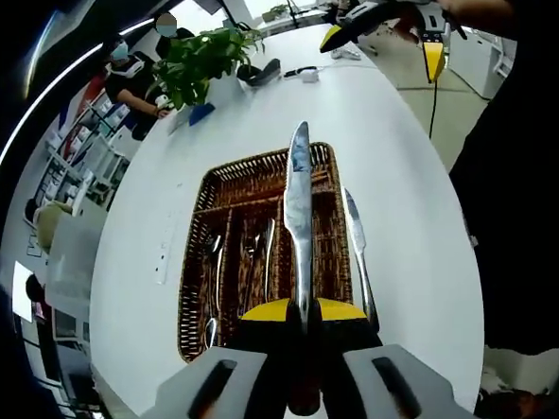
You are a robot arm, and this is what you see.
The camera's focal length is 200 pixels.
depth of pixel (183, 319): 25.6 centimeters
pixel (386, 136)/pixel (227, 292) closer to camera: pixel (227, 292)
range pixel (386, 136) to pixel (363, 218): 18.6 centimeters
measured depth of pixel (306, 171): 14.2 centimeters
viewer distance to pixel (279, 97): 53.2 centimeters
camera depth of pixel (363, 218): 27.5 centimeters
